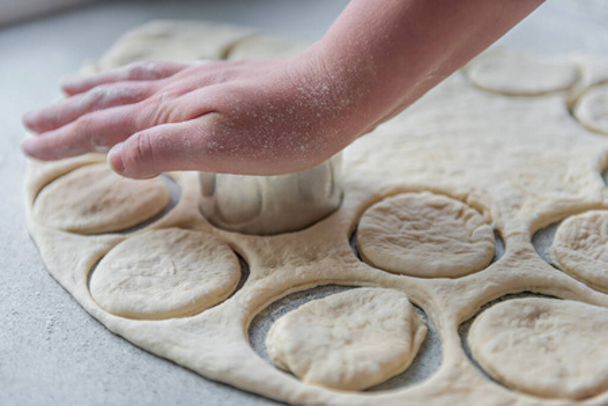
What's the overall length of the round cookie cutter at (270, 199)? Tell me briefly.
Approximately 7.2 cm.
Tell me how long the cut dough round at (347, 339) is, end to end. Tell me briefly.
It's about 7.0 cm long.
